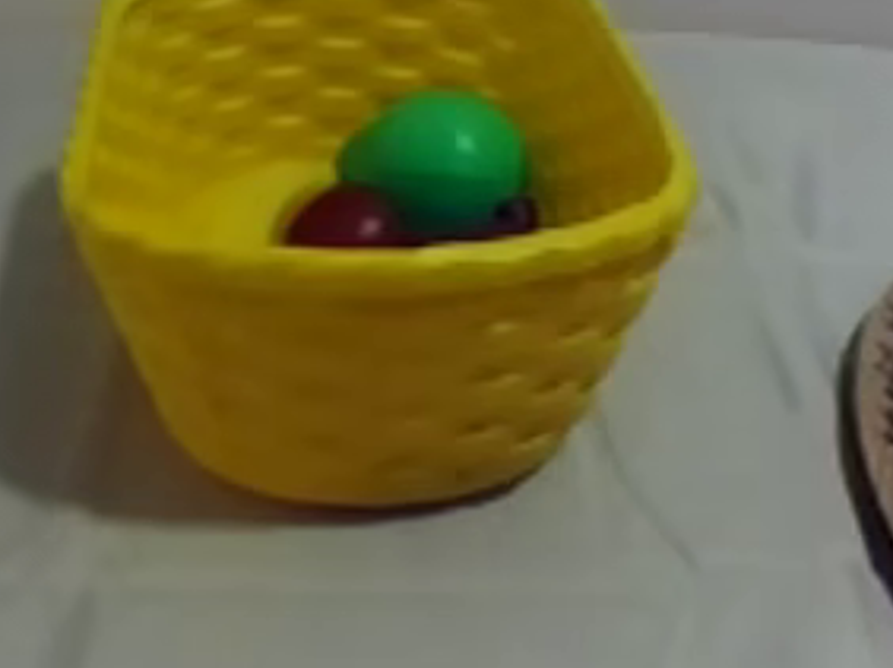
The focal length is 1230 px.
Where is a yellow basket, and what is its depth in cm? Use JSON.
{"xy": [375, 378], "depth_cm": 32.9}
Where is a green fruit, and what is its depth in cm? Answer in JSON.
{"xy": [432, 153], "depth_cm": 43.6}
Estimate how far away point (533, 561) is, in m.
0.372
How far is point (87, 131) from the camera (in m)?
0.353
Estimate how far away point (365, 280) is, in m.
0.302
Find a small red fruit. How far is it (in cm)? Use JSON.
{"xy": [343, 207], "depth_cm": 41.9}
